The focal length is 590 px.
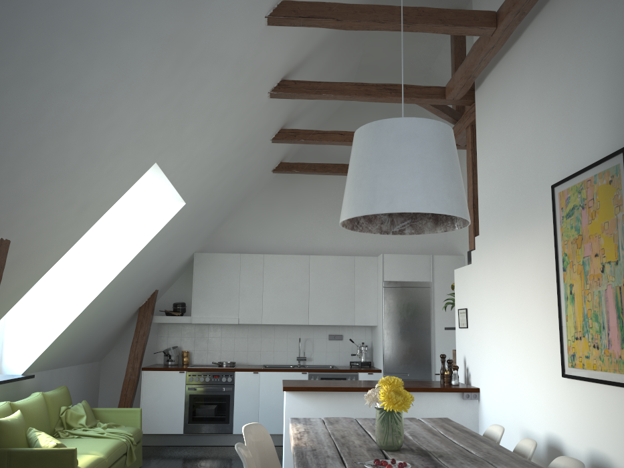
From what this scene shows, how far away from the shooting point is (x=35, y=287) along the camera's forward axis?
5.57m

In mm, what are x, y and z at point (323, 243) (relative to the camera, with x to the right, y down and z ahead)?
(160, 136, 8286)

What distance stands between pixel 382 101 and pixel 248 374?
12.1 feet

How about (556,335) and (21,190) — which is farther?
(556,335)

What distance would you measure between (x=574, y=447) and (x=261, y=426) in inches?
73.9

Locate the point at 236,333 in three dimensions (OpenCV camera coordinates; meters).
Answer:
(-1.02, 1.35, 8.03)

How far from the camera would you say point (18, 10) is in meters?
2.19

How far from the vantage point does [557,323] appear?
366cm

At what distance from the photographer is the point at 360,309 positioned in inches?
304

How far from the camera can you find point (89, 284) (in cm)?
560

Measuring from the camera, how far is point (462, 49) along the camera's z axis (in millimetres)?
6194

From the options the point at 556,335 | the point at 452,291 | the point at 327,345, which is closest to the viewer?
the point at 556,335

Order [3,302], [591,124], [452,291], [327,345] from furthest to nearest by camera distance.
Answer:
1. [327,345]
2. [452,291]
3. [3,302]
4. [591,124]

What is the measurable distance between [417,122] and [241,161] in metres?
3.59

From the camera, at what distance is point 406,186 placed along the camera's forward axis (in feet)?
9.46

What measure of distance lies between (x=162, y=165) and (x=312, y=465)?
8.76 ft

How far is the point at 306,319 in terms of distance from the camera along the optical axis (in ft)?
25.1

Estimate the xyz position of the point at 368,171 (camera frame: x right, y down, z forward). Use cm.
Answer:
(29, -32, 299)

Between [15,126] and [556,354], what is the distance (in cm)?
326

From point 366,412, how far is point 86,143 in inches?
124

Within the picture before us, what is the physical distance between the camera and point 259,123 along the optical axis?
230 inches

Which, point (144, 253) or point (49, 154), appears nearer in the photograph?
point (49, 154)
